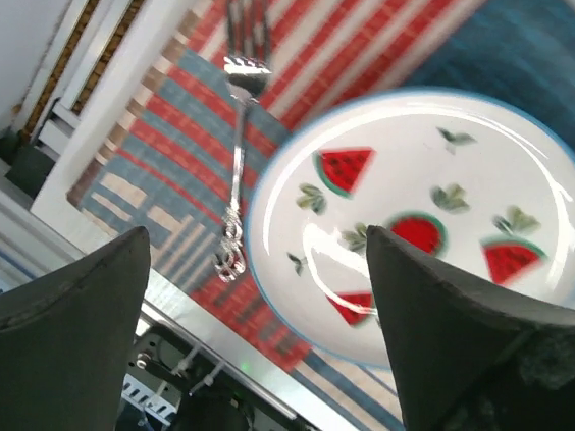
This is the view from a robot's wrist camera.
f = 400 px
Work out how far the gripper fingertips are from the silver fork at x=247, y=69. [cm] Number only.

12.6

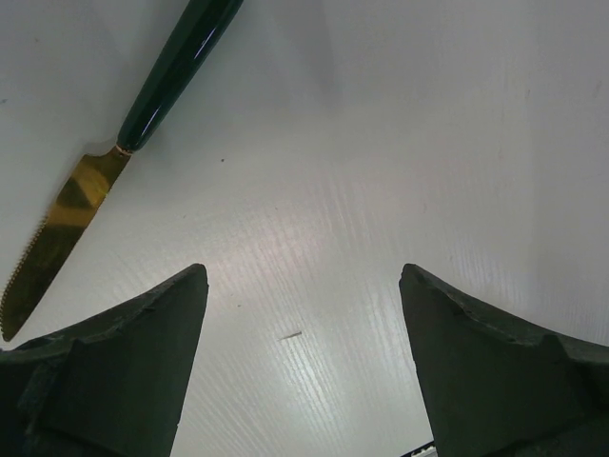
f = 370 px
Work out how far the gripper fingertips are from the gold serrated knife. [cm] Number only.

10.2

